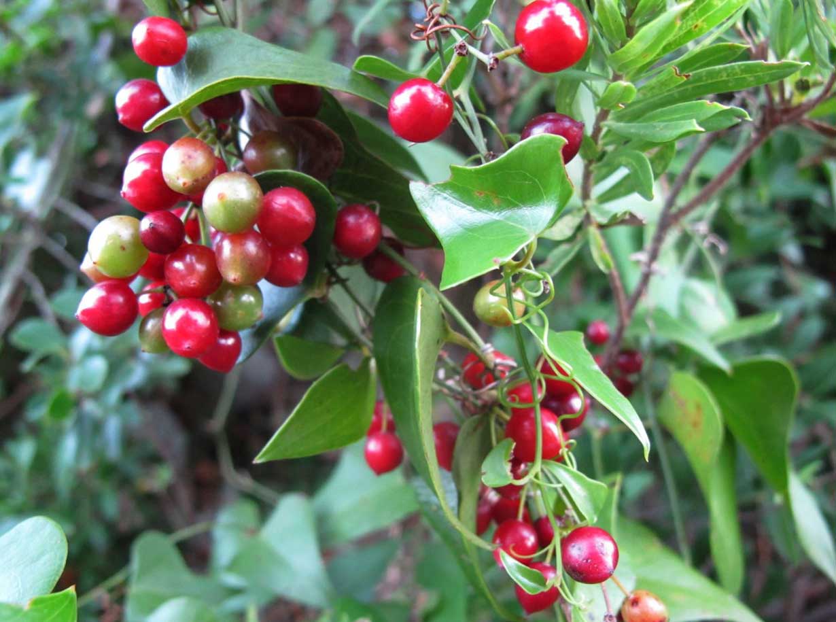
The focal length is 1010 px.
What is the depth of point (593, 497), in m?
0.129
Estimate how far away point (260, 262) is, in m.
0.130
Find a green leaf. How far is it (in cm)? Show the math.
Position in the image: (247, 70)
Edge pixels: (158, 73), (374, 82)
Size in pixels = √((374 - 158)² + (82 - 73)²) = 216 px
Real size ≈ 2.7 cm
Depth = focal length · real size / size in pixels = 1010 · 2.7 / 216 = 12.6 cm
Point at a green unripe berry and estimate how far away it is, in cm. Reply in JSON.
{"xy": [117, 247], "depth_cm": 13.1}
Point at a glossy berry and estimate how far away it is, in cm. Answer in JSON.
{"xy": [420, 110], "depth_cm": 12.3}
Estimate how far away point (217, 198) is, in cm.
12.4
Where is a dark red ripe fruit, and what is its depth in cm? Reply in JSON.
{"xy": [558, 130], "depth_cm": 12.6}
